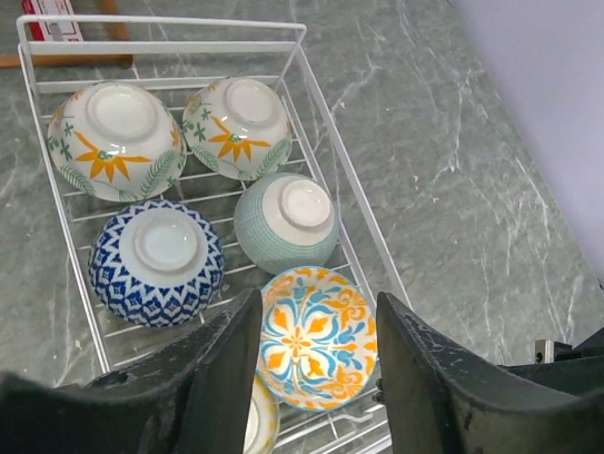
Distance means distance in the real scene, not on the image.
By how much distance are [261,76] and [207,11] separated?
11.8 centimetres

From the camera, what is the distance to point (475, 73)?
771mm

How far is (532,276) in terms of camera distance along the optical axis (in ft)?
2.10

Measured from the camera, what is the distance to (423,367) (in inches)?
3.20

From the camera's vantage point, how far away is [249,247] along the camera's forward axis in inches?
16.70

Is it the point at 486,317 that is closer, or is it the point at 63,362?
the point at 63,362

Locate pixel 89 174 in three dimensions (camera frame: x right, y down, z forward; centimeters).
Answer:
(-18.2, -4.5, 38.2)

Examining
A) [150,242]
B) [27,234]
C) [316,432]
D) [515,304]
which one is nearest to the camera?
[150,242]

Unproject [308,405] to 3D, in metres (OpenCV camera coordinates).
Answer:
(0.005, 0.142, 0.341)

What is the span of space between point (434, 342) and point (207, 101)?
39.3 centimetres

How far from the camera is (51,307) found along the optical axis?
396 millimetres

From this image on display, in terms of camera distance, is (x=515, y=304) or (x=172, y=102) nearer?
(x=172, y=102)

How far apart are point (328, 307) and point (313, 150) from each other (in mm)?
246

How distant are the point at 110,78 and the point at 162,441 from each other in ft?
1.71

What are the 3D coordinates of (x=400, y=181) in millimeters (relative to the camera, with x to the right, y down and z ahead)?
(139, -63, 608)

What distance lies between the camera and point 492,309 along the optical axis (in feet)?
1.92

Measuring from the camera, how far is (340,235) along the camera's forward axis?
0.54 metres

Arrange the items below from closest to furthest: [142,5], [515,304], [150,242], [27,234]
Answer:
[150,242] → [27,234] → [142,5] → [515,304]

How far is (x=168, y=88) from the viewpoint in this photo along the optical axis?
52.4 centimetres

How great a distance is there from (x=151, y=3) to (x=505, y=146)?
1.895ft

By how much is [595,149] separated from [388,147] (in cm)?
36.8

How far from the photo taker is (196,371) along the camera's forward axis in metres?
0.08

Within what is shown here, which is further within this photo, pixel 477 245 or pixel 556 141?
pixel 556 141
